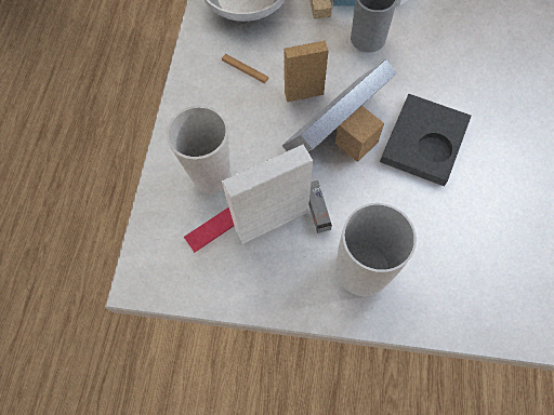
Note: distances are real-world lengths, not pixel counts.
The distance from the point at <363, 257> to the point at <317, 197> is 9.0 cm.
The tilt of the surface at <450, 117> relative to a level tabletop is 0°.
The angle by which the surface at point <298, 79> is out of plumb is 0°.
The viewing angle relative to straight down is 23°.
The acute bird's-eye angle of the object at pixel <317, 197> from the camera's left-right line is 76°.
